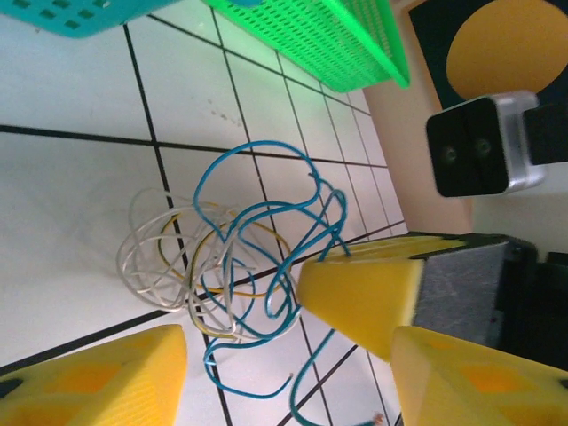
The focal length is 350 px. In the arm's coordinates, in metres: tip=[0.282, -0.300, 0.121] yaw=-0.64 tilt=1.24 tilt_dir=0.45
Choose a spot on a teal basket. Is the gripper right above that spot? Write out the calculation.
Teal basket: pixel (72, 18)
Where the gripper would land: (81, 371)
Gap right in the picture ≈ -0.063 m
Gap up in the picture ≈ 0.147 m
Picture right, in the arm's axes = (cos(yaw), sin(yaw)) = (cos(-0.64), sin(-0.64)) = (0.802, -0.597)
Picture up, in the arm's axes = (-sin(yaw), cos(yaw)) = (0.597, 0.802)
Move = gap right × picture right + gap up × picture up = -0.063 × (0.802, -0.597) + 0.147 × (0.597, 0.802) = (0.037, 0.156) m
New position = tip + move = (0.282, -0.300) + (0.037, 0.156) = (0.319, -0.144) m
Length of the move = √(0.037² + 0.156²) = 0.160 m
Lined up (within 0.02 m)? 0.160 ≥ 0.02, so no
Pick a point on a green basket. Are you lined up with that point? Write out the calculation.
Green basket: pixel (346, 42)
Where the gripper would land: (81, 371)
Gap right in the picture ≈ 0.142 m
Gap up in the picture ≈ 0.328 m
Picture right, in the arm's axes = (cos(yaw), sin(yaw)) = (cos(-0.64), sin(-0.64)) = (0.802, -0.597)
Picture up, in the arm's axes = (-sin(yaw), cos(yaw)) = (0.597, 0.802)
Move = gap right × picture right + gap up × picture up = 0.142 × (0.802, -0.597) + 0.328 × (0.597, 0.802) = (0.310, 0.178) m
New position = tip + move = (0.282, -0.300) + (0.310, 0.178) = (0.592, -0.122) m
Length of the move = √(0.310² + 0.178²) = 0.357 m
Lined up (within 0.02 m)? 0.357 ≥ 0.02, so no
